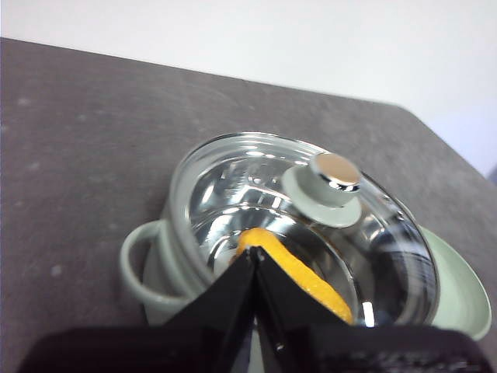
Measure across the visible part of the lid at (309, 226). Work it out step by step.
Actual size ≈ 24.5 cm
Edges: (171, 189), (432, 260)
Size in pixels = √((432 − 171)² + (260 − 189)²) = 270 px
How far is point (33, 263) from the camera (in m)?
0.339
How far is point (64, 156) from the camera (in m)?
0.455
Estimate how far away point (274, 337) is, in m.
0.085
